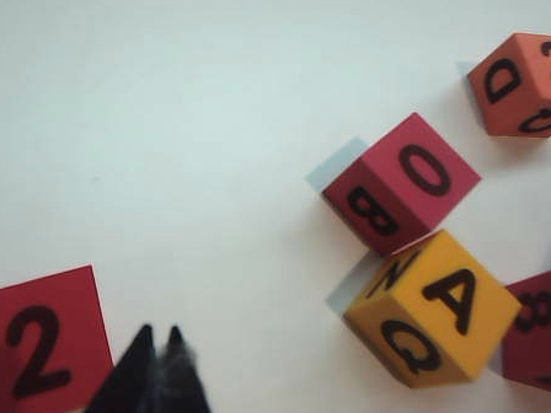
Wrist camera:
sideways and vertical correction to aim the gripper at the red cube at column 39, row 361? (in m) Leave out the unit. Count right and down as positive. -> (-0.057, 0.101)
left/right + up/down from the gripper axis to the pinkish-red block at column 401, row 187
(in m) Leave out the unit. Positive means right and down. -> (0.104, 0.089)
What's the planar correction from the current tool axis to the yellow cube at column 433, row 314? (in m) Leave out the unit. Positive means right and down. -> (0.109, 0.123)
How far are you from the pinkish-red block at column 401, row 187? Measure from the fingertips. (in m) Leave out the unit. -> 0.221
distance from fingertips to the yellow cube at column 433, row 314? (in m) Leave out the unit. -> 0.204
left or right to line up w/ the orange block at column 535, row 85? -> right
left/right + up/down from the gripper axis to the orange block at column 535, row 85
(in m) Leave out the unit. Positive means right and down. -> (0.207, 0.069)
